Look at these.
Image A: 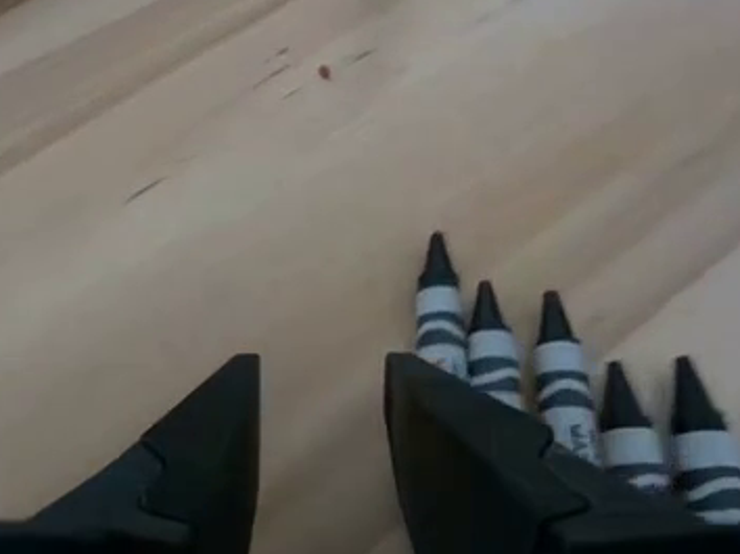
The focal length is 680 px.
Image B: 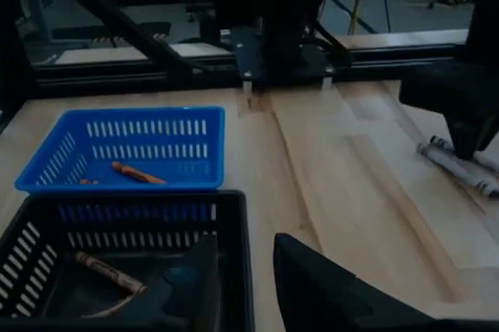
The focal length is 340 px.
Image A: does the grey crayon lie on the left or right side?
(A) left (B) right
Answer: (B)
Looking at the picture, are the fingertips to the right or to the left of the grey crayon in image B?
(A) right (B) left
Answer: (B)
